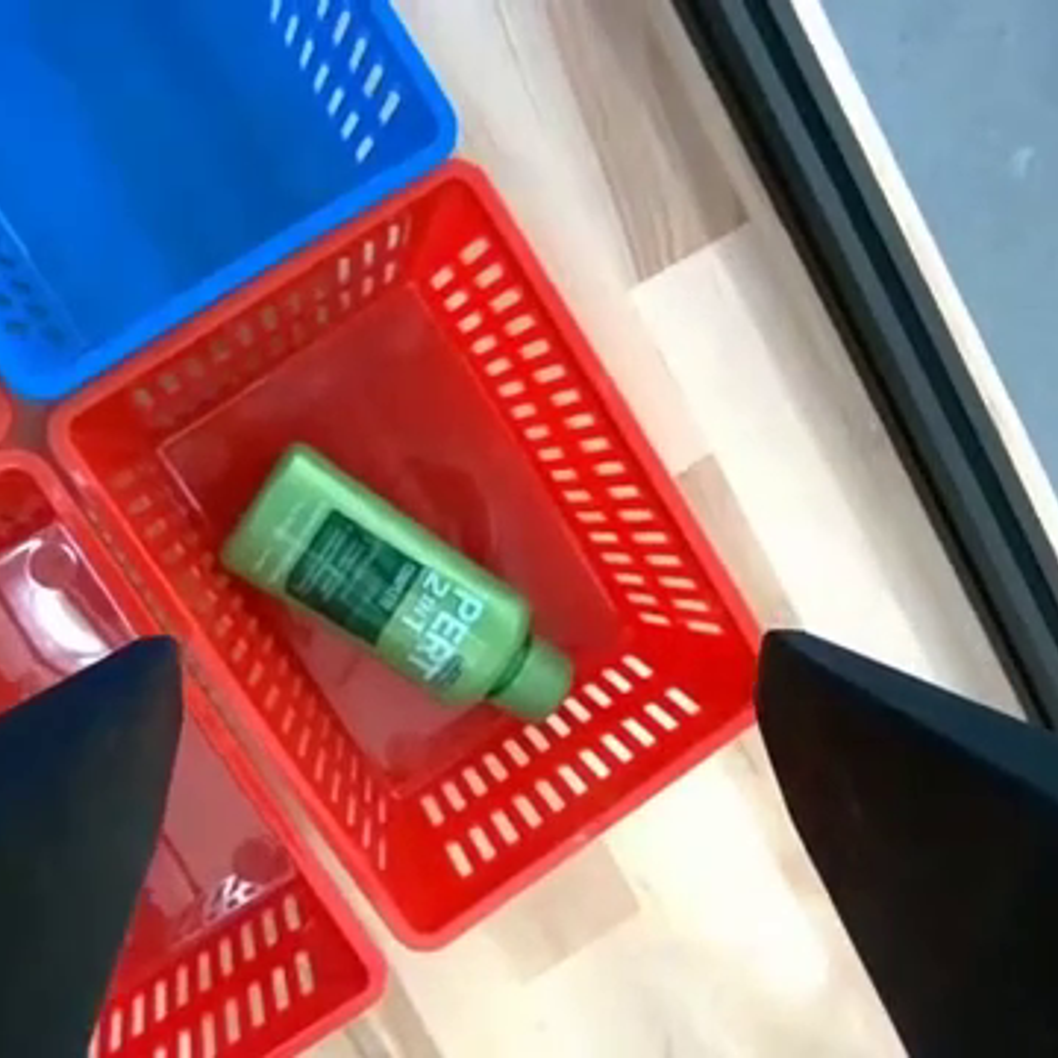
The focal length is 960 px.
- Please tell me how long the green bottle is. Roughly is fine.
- about 0.10 metres
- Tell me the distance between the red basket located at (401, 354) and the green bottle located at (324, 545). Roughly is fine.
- about 0.06 metres
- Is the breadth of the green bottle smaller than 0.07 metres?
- yes
